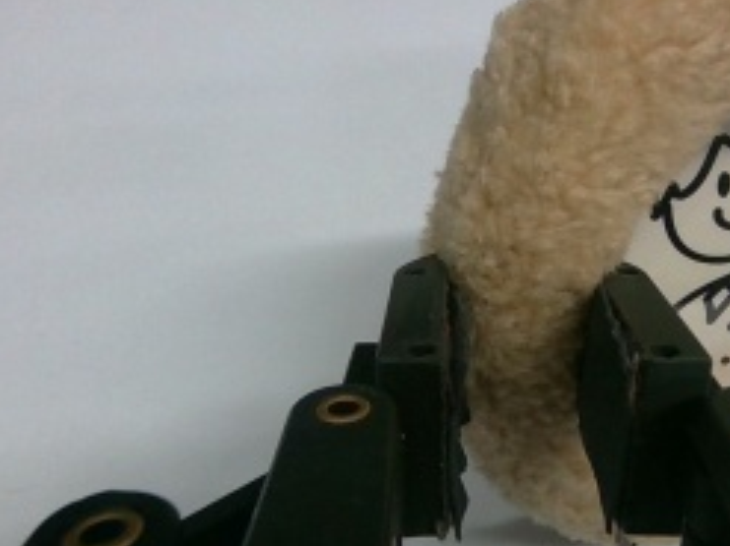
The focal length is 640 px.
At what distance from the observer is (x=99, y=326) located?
19.1 centimetres

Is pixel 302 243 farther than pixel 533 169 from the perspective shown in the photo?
Yes

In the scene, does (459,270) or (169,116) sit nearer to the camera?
(459,270)

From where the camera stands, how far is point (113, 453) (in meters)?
0.166

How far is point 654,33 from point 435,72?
20.9 centimetres

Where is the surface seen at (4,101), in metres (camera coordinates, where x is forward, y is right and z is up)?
(0.259, -0.132, 0.063)

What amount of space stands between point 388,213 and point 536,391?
5.14 inches

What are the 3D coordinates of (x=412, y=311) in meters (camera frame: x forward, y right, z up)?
(0.087, 0.007, -0.005)

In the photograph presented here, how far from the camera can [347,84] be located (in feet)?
0.885

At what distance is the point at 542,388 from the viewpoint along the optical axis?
0.096 meters

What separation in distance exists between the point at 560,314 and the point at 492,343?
0.011 metres

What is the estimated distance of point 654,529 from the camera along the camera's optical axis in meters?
0.075

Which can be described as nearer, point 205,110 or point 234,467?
point 234,467

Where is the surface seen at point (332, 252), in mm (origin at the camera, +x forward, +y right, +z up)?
(209, -10, 7)

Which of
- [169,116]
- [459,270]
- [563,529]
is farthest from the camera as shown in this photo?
[169,116]

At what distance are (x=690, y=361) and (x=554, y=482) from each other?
46 millimetres

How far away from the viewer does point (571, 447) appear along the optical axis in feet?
0.332

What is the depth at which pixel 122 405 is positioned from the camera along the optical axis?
0.174m

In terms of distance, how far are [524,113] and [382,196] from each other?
0.462 ft

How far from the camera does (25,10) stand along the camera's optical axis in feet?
0.994

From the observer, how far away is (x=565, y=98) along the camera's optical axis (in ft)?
0.269

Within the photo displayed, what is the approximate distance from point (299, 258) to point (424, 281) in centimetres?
11.6

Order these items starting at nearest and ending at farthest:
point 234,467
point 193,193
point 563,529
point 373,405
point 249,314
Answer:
1. point 373,405
2. point 563,529
3. point 234,467
4. point 249,314
5. point 193,193
